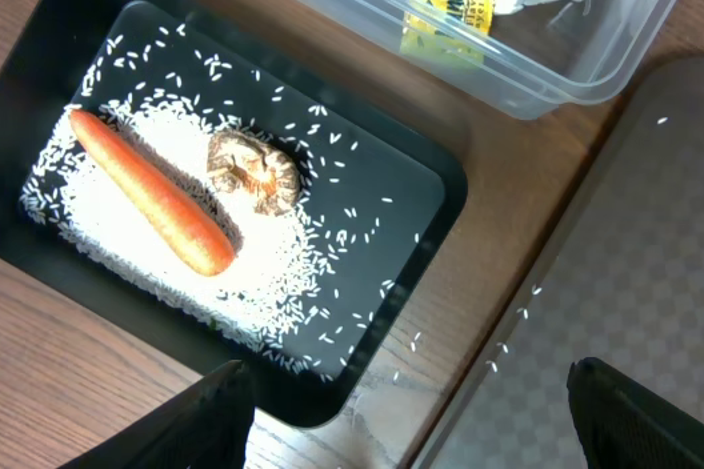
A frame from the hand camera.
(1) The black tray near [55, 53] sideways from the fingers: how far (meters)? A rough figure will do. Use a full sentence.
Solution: In the left-right direction, the black tray near [55, 53] is displaced from the claw by 0.22 m to the left.
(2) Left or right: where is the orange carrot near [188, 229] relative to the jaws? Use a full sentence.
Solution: The side of the gripper that the orange carrot is on is the left.
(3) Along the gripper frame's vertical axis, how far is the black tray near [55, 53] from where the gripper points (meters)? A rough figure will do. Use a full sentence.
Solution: The gripper-frame vertical offset from the gripper line to the black tray near [55, 53] comes out to 0.05 m up.
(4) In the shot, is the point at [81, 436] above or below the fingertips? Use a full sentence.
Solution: In the shot, the point at [81, 436] is below the fingertips.
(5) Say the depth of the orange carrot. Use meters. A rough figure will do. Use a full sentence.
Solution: From the lens, the orange carrot is about 0.26 m away.
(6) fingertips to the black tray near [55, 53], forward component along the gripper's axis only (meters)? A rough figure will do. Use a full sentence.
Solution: Along the tool axis, the black tray near [55, 53] sits beyond the tool tip by 0.22 m.
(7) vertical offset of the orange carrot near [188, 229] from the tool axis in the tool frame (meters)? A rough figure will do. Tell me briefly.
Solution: Move 0.04 m down.
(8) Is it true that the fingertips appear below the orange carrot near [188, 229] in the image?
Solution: Yes.
